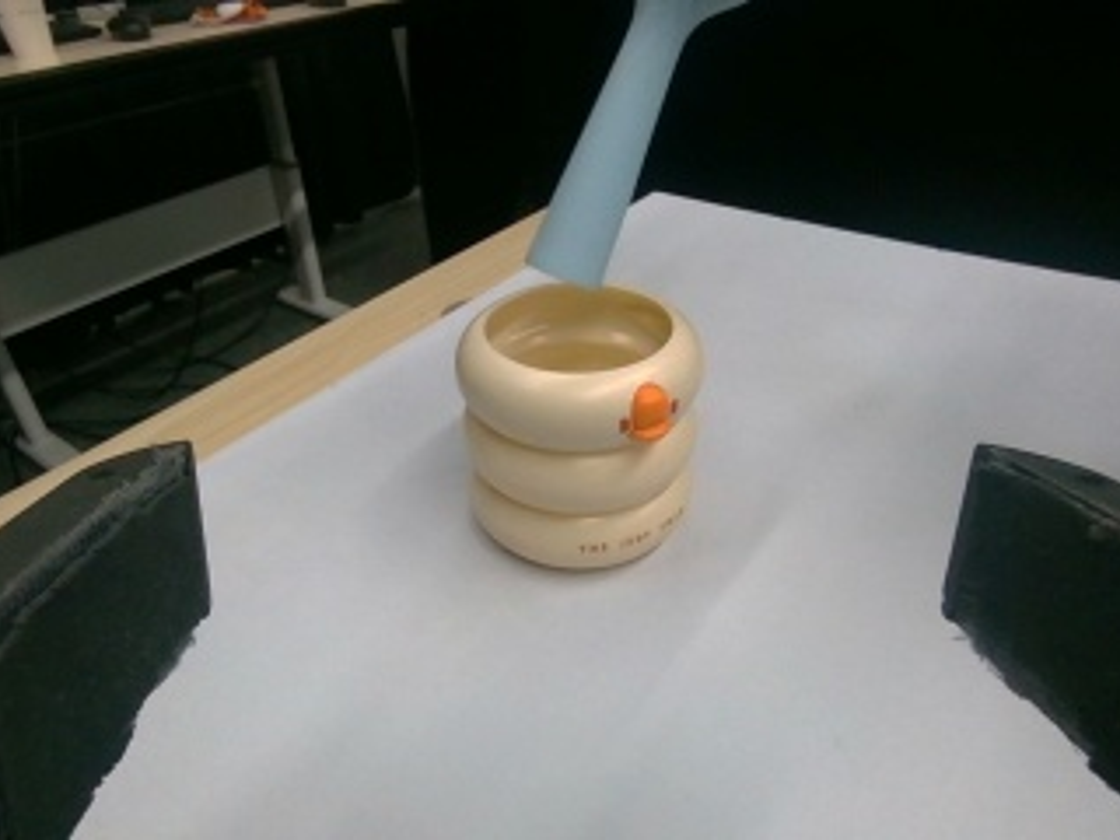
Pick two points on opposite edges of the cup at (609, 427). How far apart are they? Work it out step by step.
Physical size ≈ 9.5 cm
Edges: (467, 427), (694, 427)
Apparent size = 694 − 467 = 227 px
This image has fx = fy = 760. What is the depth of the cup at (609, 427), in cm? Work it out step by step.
Depth = focal length × physical size / apparent size = 760 × 9.5 / 227 = 31.8 cm
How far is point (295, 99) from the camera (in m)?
2.058
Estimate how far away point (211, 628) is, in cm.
32.1
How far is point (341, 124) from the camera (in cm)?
220.2
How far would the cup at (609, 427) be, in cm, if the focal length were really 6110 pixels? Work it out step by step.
Depth = focal length × physical size / apparent size = 6110 × 9.5 / 227 = 255.7 cm
